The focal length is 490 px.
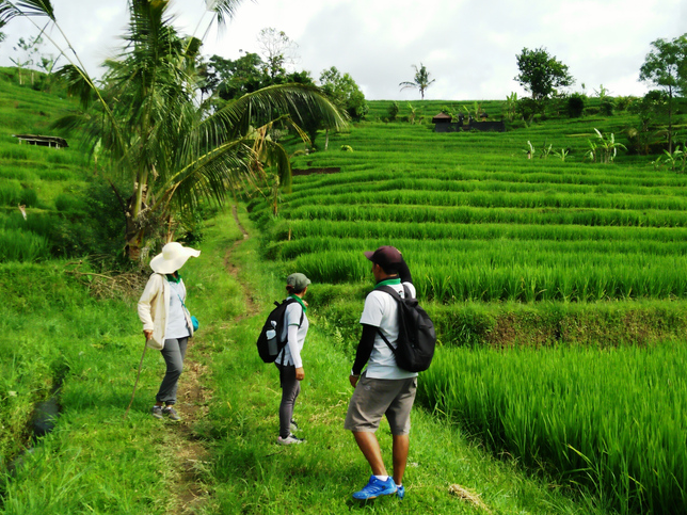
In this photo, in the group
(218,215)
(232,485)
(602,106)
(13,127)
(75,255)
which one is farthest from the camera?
(602,106)

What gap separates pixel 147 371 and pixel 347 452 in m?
2.97

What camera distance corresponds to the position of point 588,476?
3.35 m

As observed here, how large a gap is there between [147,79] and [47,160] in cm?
1054

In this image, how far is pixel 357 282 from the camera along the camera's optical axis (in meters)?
9.60

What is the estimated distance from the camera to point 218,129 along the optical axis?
9.04 m

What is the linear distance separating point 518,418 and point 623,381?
4.46 feet

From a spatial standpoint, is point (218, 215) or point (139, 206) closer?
point (139, 206)

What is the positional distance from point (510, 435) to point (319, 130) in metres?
37.9

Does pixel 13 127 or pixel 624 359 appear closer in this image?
pixel 624 359

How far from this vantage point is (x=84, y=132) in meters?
9.15

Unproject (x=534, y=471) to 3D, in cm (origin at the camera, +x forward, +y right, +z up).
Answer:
(376, 148, -166)

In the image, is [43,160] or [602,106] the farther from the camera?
[602,106]

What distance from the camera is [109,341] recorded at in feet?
20.6

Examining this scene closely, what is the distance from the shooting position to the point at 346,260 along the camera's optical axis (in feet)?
32.2

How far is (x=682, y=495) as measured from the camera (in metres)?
3.07

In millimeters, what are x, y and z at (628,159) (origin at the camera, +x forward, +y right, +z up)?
(36598, 21272, 7314)

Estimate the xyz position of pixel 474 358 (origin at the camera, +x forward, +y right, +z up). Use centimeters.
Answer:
(537, 144, -112)

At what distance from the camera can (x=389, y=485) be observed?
2.97 metres

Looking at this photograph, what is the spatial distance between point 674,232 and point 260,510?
1440 centimetres

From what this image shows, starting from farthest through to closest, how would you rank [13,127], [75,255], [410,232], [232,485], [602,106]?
[602,106] → [13,127] → [410,232] → [75,255] → [232,485]

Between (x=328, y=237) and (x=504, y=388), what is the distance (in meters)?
7.98

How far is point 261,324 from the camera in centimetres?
735
